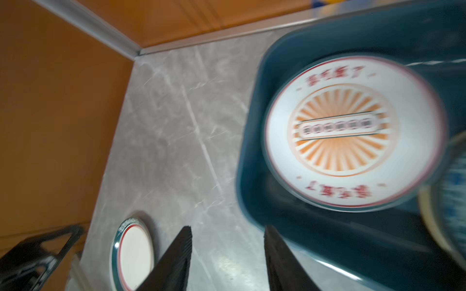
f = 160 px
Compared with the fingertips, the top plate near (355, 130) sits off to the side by 15.8 centimetres to the right.
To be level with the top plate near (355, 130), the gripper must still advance 12.1 centimetres.
